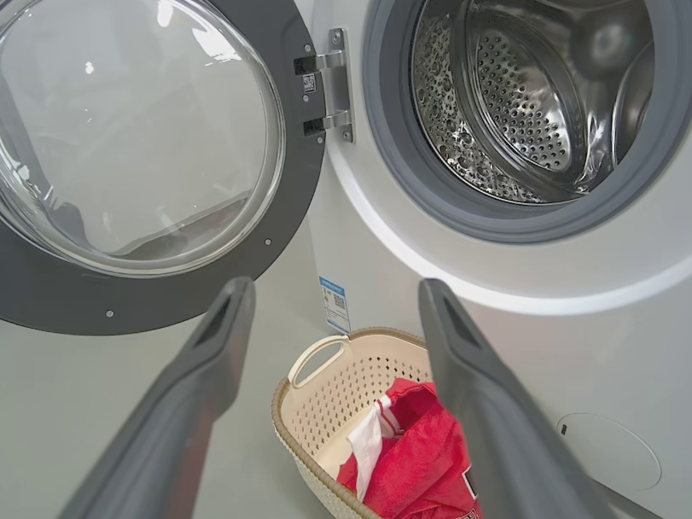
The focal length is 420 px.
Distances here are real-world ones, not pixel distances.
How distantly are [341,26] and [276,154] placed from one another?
0.619 ft

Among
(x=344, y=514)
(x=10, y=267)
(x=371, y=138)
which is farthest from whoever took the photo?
(x=371, y=138)

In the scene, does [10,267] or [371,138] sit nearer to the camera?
[10,267]

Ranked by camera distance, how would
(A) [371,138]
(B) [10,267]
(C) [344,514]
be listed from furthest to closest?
(A) [371,138], (C) [344,514], (B) [10,267]

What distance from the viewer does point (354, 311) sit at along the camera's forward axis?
68.7cm

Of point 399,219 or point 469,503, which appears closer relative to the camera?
point 469,503

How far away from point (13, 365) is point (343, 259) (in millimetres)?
752

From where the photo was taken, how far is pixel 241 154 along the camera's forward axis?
15.93 inches

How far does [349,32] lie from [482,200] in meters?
0.246

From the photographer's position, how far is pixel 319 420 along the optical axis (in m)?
0.559

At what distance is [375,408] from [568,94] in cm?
54.5

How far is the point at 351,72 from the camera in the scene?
1.685 feet

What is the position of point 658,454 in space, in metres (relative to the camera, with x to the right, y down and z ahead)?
(0.323, 0.202, 0.429)

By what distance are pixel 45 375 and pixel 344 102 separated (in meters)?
0.779

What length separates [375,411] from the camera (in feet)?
1.480

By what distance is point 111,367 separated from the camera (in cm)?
78.9

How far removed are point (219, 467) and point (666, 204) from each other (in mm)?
606

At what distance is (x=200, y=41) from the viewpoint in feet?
1.197

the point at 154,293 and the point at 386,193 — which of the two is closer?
the point at 154,293

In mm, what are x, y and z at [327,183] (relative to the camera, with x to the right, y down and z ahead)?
(-29, -106, 589)

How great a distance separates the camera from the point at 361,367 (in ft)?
1.941

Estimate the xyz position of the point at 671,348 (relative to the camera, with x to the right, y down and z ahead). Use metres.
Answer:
(0.289, 0.079, 0.377)

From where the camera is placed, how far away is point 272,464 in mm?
578
